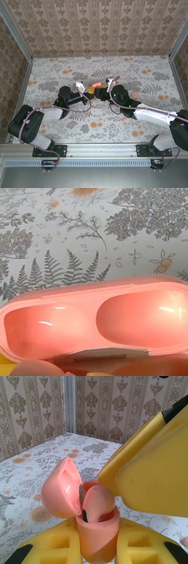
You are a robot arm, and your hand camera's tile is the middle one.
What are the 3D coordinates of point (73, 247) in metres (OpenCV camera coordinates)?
(-0.025, -0.042, 0.436)

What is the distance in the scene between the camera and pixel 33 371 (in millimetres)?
100

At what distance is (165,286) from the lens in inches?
3.81

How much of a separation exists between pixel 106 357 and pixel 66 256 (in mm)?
330

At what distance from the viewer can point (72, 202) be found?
0.487 meters

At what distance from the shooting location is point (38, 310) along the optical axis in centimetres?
10.5

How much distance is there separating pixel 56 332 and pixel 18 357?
0.014 meters

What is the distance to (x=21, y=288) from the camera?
43.5 centimetres

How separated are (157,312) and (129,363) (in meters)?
0.017

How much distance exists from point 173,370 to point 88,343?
0.024m

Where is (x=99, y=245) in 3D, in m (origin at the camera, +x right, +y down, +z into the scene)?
(0.006, -0.041, 0.416)

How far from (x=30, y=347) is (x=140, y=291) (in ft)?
0.119

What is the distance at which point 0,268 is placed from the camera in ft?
1.570

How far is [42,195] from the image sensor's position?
531 millimetres

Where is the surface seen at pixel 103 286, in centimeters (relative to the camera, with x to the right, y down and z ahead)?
(0.2, 0.1, 10.1)

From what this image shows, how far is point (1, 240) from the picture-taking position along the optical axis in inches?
20.31

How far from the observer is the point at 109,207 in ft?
1.461

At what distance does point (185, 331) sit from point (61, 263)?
13.17 inches
